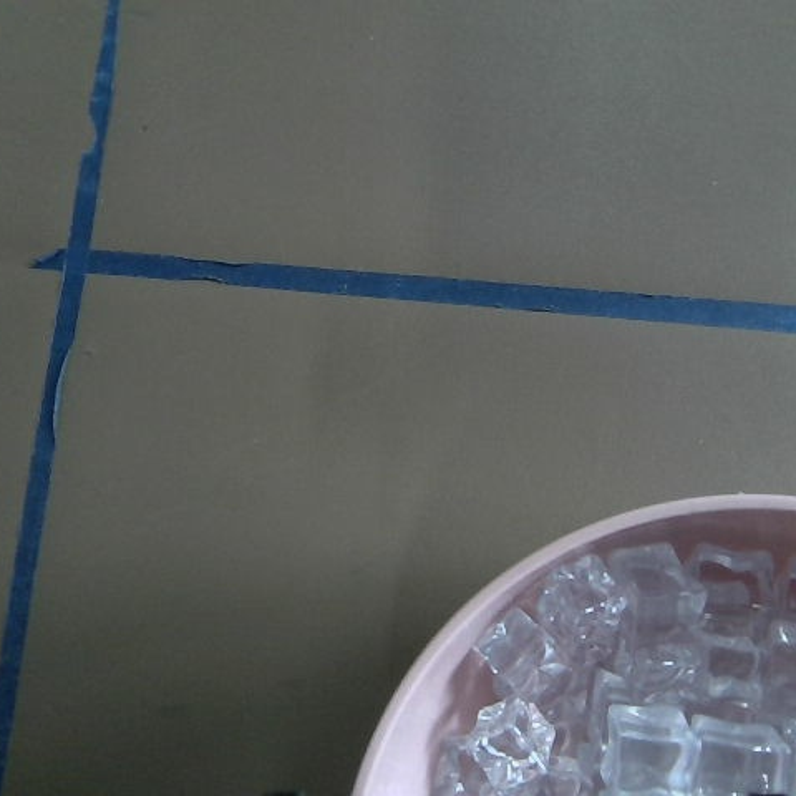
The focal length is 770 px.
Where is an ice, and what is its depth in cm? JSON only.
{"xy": [742, 755], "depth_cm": 21.6}
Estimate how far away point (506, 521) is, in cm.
28.7
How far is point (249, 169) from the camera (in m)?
0.312
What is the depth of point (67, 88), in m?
0.326
